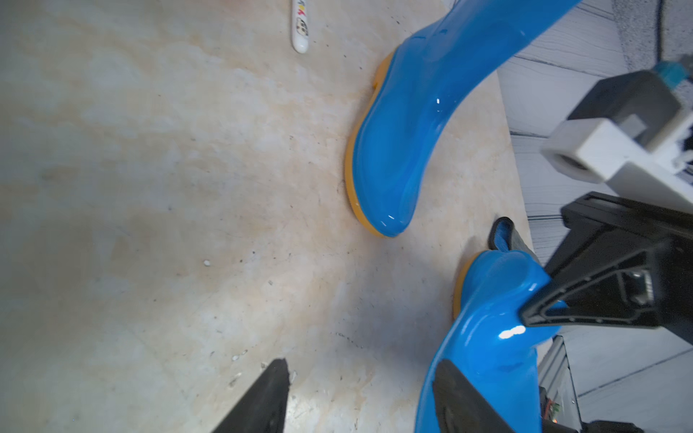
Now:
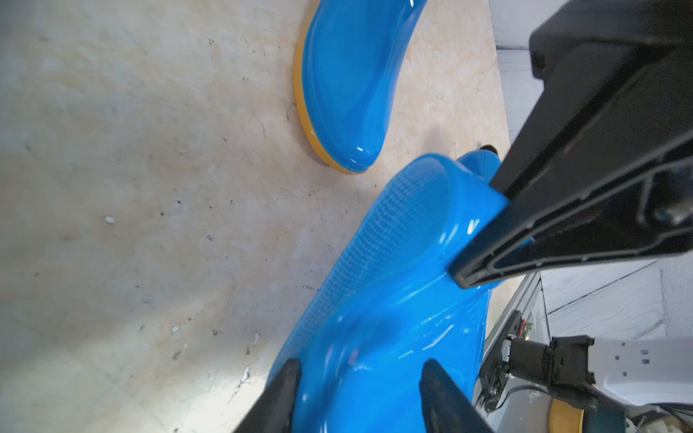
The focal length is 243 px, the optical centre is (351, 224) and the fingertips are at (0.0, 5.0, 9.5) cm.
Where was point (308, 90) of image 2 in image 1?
[356, 171]
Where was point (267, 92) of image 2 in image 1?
[325, 172]
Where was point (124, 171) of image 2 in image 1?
[222, 227]
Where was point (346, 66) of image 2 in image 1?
[387, 156]
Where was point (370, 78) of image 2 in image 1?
[406, 165]
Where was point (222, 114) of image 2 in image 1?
[292, 188]
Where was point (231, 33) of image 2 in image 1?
[305, 131]
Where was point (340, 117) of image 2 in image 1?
[380, 193]
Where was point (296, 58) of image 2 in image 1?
[348, 147]
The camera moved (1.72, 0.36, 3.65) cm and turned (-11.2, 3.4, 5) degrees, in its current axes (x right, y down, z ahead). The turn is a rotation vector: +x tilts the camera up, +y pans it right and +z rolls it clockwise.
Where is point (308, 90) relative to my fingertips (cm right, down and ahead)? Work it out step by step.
Same point in image 1: (356, 171)
Lens distortion: small, but non-square pixels can throw off triangulation
Depth by eye: about 17.9 cm
Right of the camera: about -3.2 cm
Down from the camera: about -9.3 cm
Offset = (right, down, depth) - fingertips = (-3.2, -9.3, 17.9) - (0.0, 5.0, 9.5) = (-3.2, -14.3, 8.4) cm
Between the fingers? no
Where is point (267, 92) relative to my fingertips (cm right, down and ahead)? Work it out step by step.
Same point in image 1: (325, 172)
Lens distortion: small
Corrected for the turn = (325, 172) rotated by (11.2, -3.4, -5) degrees = (301, 122)
Disparity in x = 301 - 267 = 34 px
Pixels from centre = 301 - 351 = -50 px
Depth = (focal length * move right - pixels from centre * move ahead) / disparity = (243 * 1.72 - (-50) * 3.65) / 34 = (417.96 - (-182.5)) / 34 = 600.46 / 34 = 17.7 cm
Right of the camera: about -6.1 cm
Down from the camera: about -9.1 cm
Offset = (right, down, depth) - fingertips = (-6.1, -9.1, 17.7) - (0.0, 5.0, 9.5) = (-6.1, -14.1, 8.2) cm
Between the fingers? no
